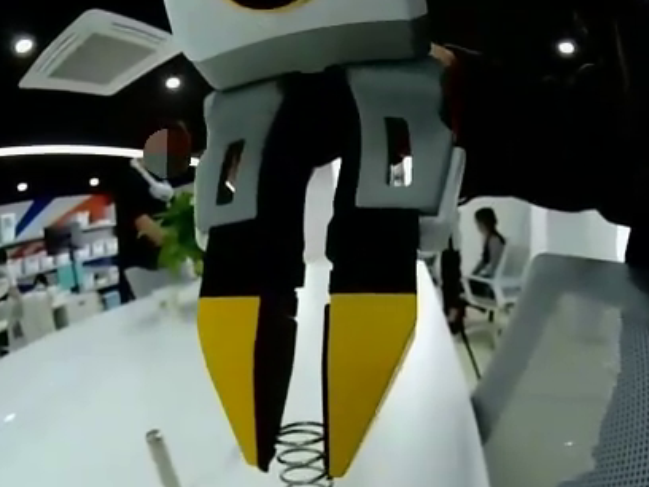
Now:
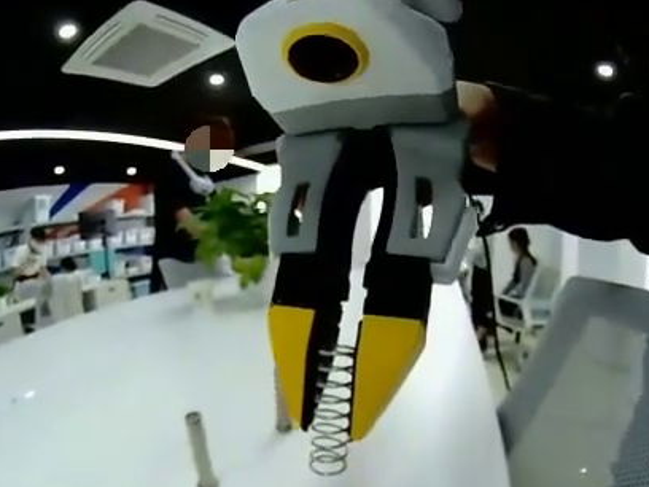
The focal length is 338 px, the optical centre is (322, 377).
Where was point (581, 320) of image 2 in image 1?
[553, 296]
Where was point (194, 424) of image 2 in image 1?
[156, 441]
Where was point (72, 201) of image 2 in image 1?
[37, 217]
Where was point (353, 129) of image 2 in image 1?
moved
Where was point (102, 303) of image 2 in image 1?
[73, 318]
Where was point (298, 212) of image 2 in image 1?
moved
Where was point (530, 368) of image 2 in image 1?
[503, 347]
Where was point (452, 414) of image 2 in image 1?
[424, 405]
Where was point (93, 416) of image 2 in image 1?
[64, 438]
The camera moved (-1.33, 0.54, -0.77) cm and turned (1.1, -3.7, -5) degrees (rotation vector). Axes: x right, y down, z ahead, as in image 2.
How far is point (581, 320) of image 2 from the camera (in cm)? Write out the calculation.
Same point in image 1: (553, 296)
Lens distortion: too large to triangulate
Estimated depth ≈ 24.6 cm
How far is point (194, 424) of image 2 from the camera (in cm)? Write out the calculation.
Same point in image 1: (156, 441)
Lens distortion: too large to triangulate
Estimated depth ≈ 19.8 cm
